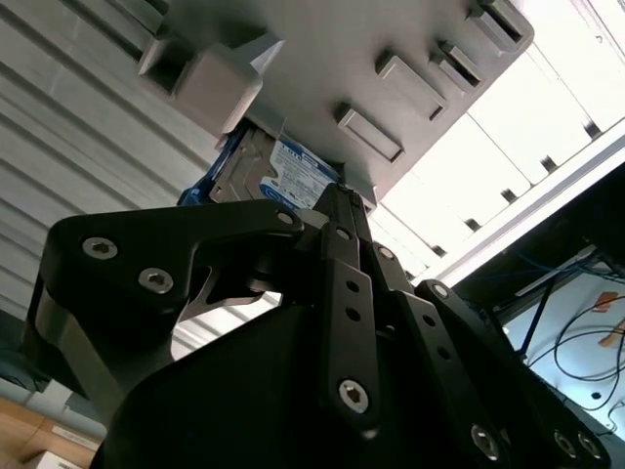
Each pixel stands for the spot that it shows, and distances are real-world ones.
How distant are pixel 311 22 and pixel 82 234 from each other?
246 mm

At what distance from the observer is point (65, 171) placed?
0.338m

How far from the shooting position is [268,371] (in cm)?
7.1

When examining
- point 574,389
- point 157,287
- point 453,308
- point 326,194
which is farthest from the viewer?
point 574,389

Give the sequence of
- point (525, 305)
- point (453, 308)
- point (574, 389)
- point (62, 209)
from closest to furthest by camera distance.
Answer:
1. point (453, 308)
2. point (62, 209)
3. point (525, 305)
4. point (574, 389)

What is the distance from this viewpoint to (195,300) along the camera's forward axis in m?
0.106

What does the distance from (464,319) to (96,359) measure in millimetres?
90

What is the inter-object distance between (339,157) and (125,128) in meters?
0.179

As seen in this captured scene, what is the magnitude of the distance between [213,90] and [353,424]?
0.475 feet

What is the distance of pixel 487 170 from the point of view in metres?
0.329

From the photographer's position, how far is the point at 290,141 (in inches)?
11.68

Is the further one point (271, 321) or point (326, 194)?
point (326, 194)

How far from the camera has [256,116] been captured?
0.269 metres

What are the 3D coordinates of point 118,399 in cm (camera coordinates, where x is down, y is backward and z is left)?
(2.9, -6.6, 3.3)

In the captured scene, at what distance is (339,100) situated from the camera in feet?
0.968

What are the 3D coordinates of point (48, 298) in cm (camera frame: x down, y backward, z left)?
(1.3, -7.8, 5.4)

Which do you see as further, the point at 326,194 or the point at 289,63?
the point at 289,63

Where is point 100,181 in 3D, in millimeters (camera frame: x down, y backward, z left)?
(-46, -343, 189)

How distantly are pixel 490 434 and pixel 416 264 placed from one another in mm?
320

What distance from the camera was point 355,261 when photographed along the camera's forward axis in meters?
0.113

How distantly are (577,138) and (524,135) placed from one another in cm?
4.3

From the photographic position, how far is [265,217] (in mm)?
111

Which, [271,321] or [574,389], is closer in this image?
[271,321]
